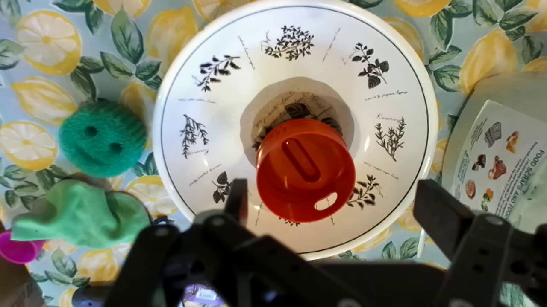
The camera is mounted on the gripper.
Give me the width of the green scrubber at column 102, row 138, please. I'd say 10.3 centimetres.
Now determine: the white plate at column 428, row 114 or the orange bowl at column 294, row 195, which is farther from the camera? That's the orange bowl.
